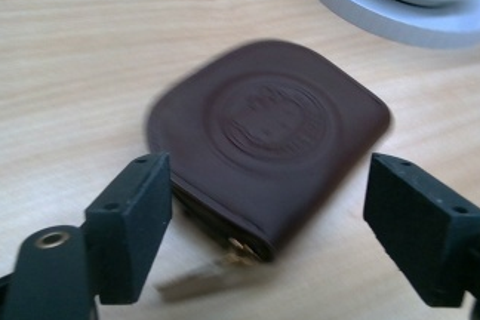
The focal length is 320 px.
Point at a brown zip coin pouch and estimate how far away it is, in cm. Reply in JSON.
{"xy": [267, 123], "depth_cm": 14.3}
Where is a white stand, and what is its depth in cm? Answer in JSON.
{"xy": [455, 25], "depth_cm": 24.3}
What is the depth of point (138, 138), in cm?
16.2
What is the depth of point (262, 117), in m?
0.14
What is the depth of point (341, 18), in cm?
25.4
